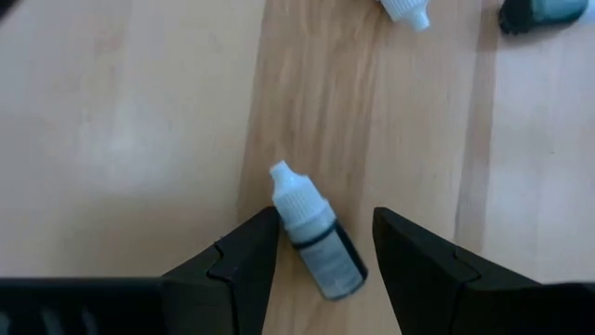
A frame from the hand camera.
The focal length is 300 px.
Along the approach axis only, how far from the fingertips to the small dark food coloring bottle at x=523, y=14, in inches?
It's 0.7 in.

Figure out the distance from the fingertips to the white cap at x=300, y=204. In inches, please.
Approximately 1.2 in.

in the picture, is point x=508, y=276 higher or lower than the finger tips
In the picture, point x=508, y=276 appears lower than the finger tips.

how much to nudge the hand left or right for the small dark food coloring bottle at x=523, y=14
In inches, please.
2.6 in to the right, more or less.

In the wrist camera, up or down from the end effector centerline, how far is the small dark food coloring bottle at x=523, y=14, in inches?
Around 2.8 in up, I think.

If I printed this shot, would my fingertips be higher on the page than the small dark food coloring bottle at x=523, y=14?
No.

